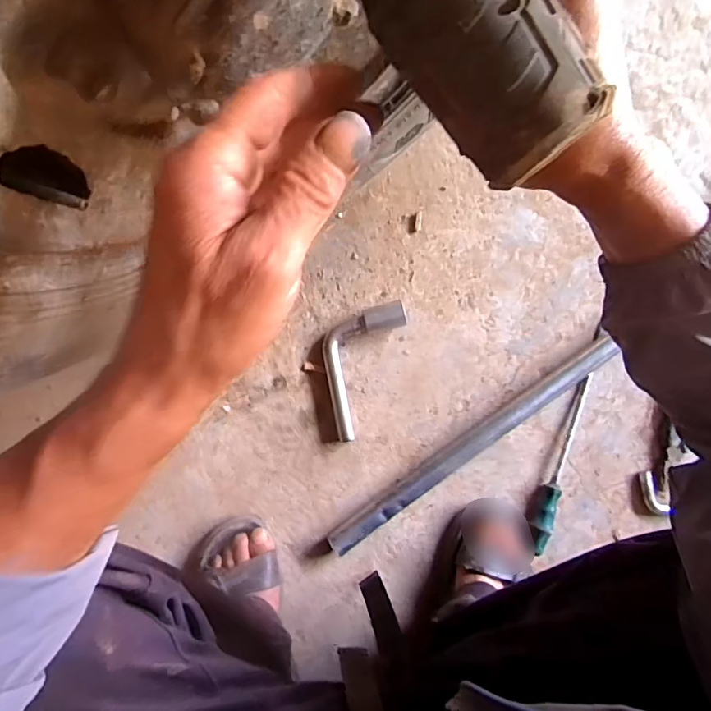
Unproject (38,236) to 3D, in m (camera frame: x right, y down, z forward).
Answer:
(-0.199, -0.074, 0.311)

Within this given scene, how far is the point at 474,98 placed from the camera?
0.191m

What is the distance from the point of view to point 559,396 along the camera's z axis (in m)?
0.723

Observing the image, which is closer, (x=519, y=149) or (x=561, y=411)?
(x=519, y=149)

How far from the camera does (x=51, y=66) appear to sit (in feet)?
0.908

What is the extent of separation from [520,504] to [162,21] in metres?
0.683

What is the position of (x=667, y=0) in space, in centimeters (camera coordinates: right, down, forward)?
(50.2, -57.2, 80.1)

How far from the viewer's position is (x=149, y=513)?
0.634 meters

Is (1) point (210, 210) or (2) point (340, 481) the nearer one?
(1) point (210, 210)

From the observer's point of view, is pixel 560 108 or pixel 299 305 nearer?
pixel 560 108

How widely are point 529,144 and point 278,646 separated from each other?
561 millimetres

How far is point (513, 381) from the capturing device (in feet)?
2.360

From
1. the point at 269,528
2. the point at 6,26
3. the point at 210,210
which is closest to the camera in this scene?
the point at 210,210

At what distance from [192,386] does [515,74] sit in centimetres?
16.5

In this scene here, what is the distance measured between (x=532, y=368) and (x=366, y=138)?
0.613 meters

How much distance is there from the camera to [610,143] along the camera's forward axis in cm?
24.2

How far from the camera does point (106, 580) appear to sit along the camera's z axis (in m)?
0.298

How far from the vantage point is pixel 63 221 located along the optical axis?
1.056ft

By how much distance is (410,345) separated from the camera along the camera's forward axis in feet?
2.314

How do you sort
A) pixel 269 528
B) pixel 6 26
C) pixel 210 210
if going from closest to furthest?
pixel 210 210, pixel 6 26, pixel 269 528

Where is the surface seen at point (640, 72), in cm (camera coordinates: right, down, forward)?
(45.4, -45.0, 79.0)

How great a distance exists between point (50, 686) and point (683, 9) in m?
1.142

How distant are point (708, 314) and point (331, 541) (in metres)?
0.513
